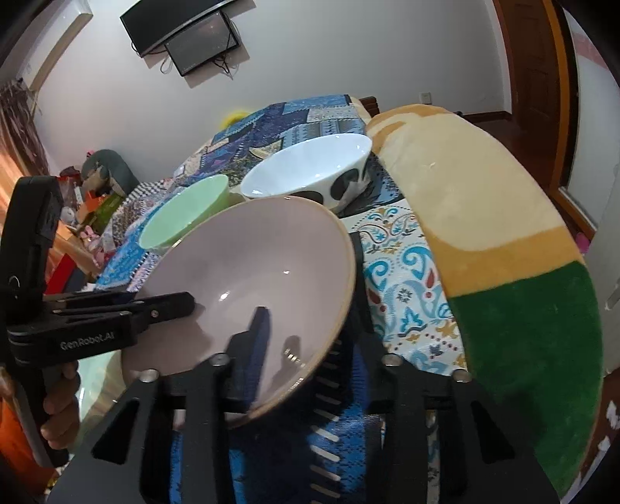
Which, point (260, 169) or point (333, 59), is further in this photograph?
point (333, 59)

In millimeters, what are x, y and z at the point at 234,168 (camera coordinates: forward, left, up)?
(491, 153, 197)

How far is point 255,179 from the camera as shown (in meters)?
0.273

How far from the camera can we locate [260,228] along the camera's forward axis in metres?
0.172

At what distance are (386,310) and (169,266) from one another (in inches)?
6.36

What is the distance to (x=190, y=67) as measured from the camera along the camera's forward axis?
0.950 m

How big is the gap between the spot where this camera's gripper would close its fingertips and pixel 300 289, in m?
0.026

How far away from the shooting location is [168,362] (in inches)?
5.30

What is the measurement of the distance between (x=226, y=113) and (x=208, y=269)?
4.914 feet

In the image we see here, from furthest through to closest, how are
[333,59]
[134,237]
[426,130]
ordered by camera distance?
[333,59], [134,237], [426,130]

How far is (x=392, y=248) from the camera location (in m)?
0.159

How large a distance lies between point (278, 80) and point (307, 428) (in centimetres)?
158.4

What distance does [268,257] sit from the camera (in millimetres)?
172

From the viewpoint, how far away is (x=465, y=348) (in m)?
0.095

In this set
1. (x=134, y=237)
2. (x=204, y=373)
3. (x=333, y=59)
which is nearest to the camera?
(x=204, y=373)

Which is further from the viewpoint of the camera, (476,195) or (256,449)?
(476,195)

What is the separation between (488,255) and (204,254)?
208 mm

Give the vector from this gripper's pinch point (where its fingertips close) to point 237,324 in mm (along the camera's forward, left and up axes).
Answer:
(31, 48, -11)

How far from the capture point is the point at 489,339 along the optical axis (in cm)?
9.1

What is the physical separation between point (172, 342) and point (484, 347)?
19.7 cm

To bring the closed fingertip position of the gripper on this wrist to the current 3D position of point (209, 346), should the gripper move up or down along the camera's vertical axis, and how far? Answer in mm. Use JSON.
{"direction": "down", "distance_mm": 27}

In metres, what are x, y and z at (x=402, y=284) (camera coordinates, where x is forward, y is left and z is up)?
(0.138, -0.061, -0.016)

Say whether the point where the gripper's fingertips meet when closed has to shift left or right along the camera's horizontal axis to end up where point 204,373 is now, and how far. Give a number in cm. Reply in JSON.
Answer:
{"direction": "left", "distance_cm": 3.3}

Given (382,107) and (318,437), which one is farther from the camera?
(382,107)

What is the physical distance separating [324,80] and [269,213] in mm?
1477

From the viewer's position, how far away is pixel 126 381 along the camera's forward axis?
101mm

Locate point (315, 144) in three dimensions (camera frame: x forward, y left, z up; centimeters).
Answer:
(29.0, -1.6, 14.8)
